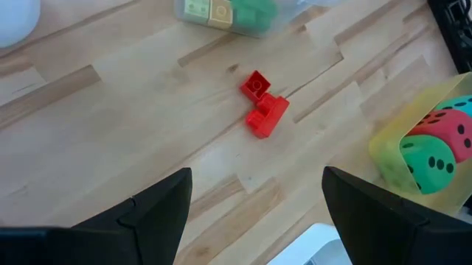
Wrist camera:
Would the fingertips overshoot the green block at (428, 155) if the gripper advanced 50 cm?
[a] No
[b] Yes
b
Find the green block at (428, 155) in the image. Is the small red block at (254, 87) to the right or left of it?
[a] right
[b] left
b
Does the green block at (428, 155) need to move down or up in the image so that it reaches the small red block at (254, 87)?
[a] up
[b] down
a
